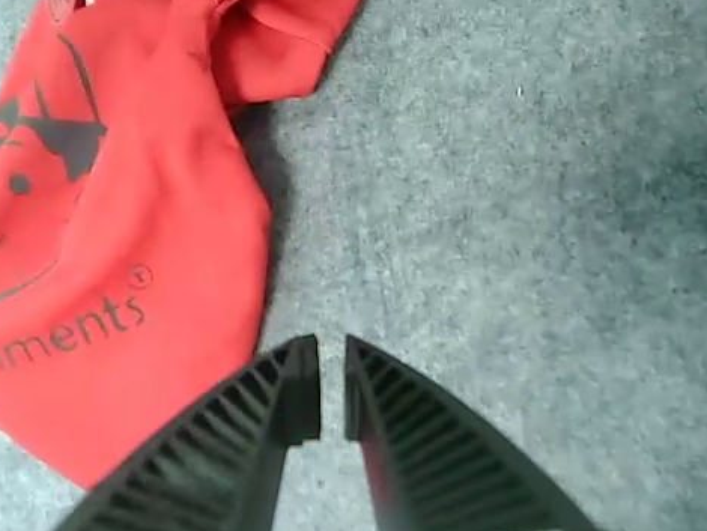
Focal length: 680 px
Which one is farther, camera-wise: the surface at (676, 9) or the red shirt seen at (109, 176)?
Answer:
The red shirt seen at (109, 176).
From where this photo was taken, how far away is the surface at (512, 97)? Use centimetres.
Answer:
Approximately 25.8 centimetres.
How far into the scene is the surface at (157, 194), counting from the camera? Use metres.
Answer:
Approximately 0.272 metres.
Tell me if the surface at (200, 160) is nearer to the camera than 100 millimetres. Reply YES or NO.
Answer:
NO.
